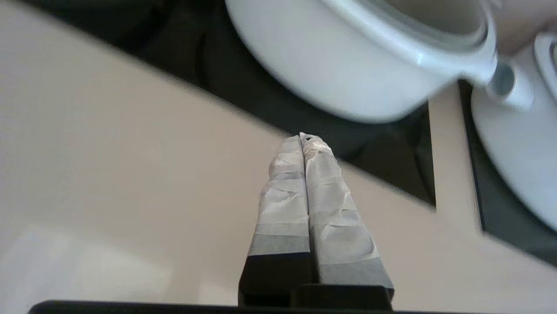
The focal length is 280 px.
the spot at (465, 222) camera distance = 0.336 m
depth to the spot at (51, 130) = 0.201 m
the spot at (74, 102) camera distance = 0.216 m
